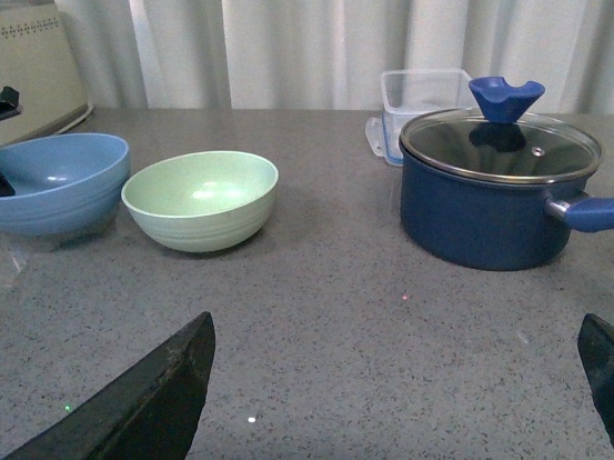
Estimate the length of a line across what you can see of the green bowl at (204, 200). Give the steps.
Actual size ≈ 12.4 cm
Edges: (123, 201), (274, 201)
Apparent size = 274 - 123 = 151 px
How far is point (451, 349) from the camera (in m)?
0.30
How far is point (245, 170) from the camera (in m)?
0.45
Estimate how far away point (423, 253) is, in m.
0.39
